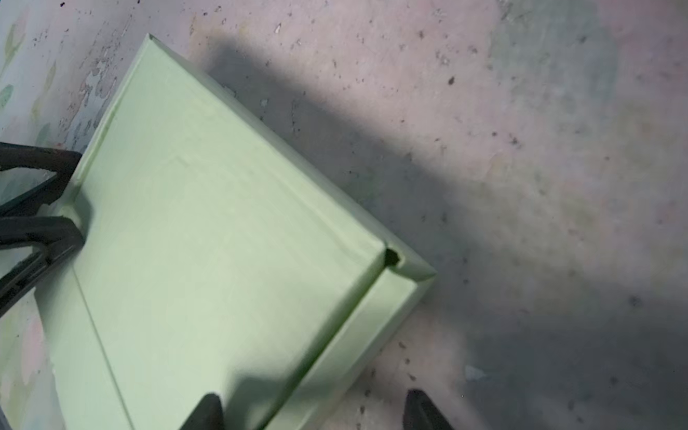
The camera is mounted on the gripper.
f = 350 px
Prompt: For point x=286, y=109 and point x=400, y=57, how much farther from the camera is the first? No need to be exact.
Response: 22mm

Prompt: Tell me how far into the scene point x=186, y=270 sits, measured from the camera. No need to be exact.
Response: 115mm

Prompt: Pick the farther one: point x=133, y=318 or point x=35, y=395.
Response: point x=35, y=395

Prompt: i need the depth for point x=40, y=273
No need to be exact.
Response: 143mm

